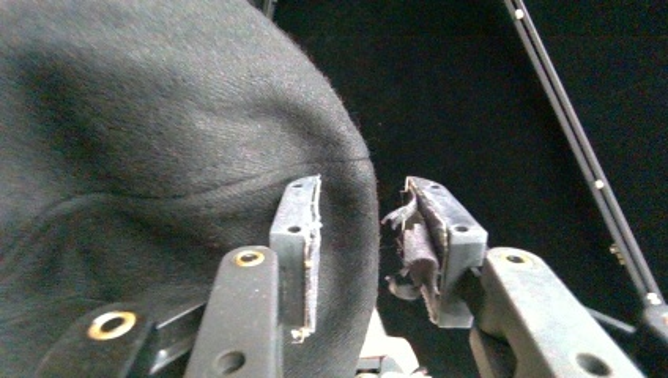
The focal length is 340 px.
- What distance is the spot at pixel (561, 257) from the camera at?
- In this image, the depth of the spot at pixel (561, 257) is roughly 1.028 m.
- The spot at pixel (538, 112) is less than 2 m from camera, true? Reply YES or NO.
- YES
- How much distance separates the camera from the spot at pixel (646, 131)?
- The picture puts the spot at pixel (646, 131) at a depth of 0.854 m.
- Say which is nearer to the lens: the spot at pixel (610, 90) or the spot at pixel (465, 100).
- Of the spot at pixel (465, 100) and the spot at pixel (610, 90), the one nearer the lens is the spot at pixel (610, 90).
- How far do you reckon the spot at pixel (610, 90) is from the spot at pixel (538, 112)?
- The Euclidean distance from the spot at pixel (610, 90) to the spot at pixel (538, 112) measures 0.169 m.
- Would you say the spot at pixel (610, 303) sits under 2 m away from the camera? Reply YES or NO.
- YES
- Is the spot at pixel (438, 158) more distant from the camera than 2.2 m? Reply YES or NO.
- NO
